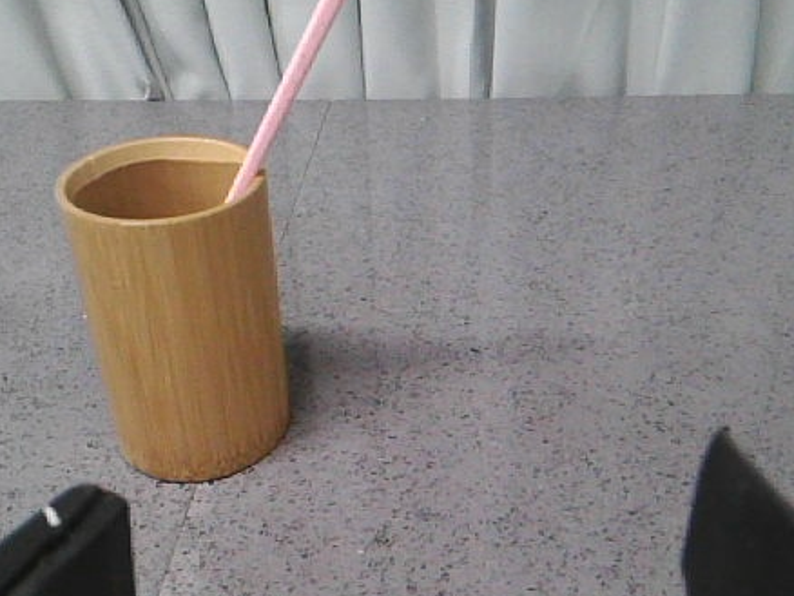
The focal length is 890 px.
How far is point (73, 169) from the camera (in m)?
0.364
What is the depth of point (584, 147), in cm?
67.8
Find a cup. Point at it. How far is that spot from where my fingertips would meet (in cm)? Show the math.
Where the fingertips would meet: pixel (408, 542), depth ≈ 11.7 cm
Cup: pixel (176, 263), depth ≈ 33.5 cm
Forward = object depth − fingertip depth = 33.5 − 11.7 = 21.8 cm
Right of the fingertips ≈ -8.1 cm
Down from the fingertips ≈ -4.5 cm
Total distance = √(forward² + right² + down²) = √(21.8² + (-8.1)² + (-4.5)²) = 23.7 cm
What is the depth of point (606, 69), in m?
0.757
